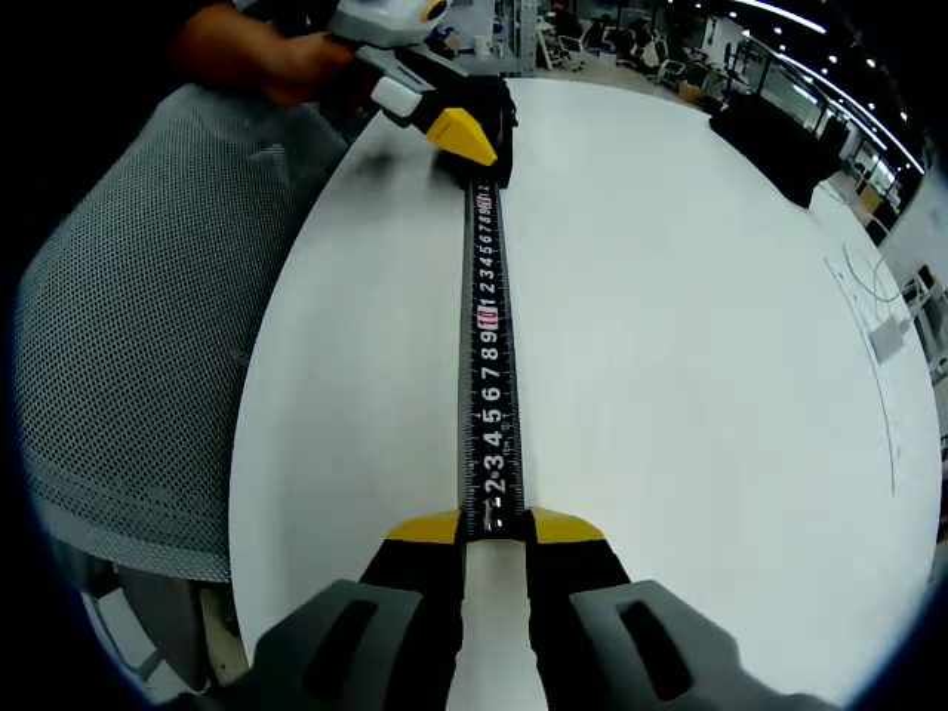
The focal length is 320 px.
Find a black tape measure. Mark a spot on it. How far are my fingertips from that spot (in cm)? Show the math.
Where the fingertips would meet: pixel (495, 507), depth ≈ 12.5 cm
Black tape measure: pixel (492, 414), depth ≈ 12.9 cm
Forward = object depth - fingertip depth = 12.9 - 12.5 = 0.4 cm
Right of the fingertips ≈ -0.1 cm
Down from the fingertips ≈ -4.1 cm
Total distance = √(forward² + right² + down²) = √(0.4² + (-0.1)² + (-4.1)²) = 4.1 cm
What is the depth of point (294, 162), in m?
0.223
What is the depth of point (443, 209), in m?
0.210
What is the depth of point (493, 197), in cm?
19.6
